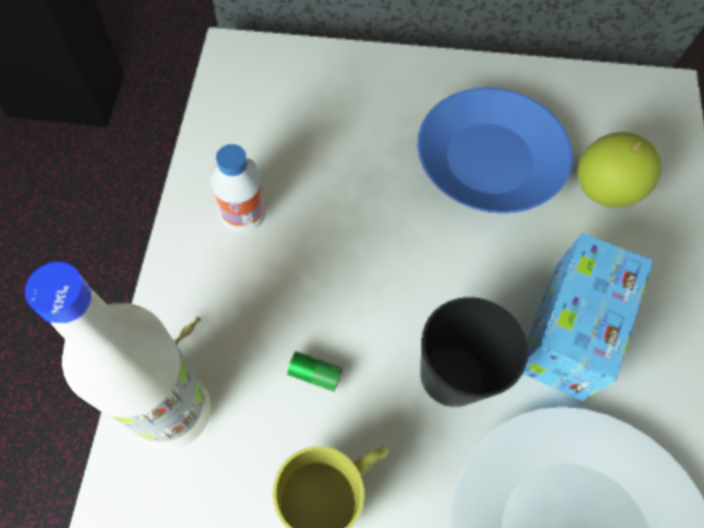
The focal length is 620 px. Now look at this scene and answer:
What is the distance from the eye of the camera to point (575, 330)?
56.7cm

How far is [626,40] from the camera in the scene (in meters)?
0.863

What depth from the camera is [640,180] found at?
65.8 centimetres

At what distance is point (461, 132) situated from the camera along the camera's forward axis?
74.9 centimetres

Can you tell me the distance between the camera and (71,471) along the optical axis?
55.52 inches

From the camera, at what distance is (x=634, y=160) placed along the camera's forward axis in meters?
0.656

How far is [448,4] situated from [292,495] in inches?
25.29

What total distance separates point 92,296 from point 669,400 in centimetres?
54.7

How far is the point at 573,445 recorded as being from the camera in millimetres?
589

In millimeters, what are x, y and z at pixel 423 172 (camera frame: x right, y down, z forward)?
(80, -106, 726)

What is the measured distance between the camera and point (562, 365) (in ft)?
1.872

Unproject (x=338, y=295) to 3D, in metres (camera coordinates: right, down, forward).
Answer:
(-0.016, 0.033, 0.653)

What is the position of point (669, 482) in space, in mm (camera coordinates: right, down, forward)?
(283, 196, 574)

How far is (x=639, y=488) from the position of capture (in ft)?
1.895
